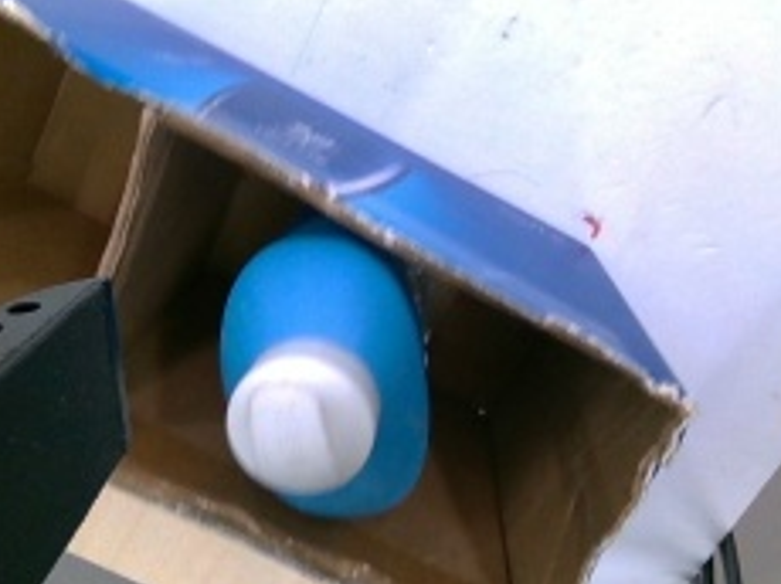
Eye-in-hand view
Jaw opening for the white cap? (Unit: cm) 3.2
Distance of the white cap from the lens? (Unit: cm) 15.2
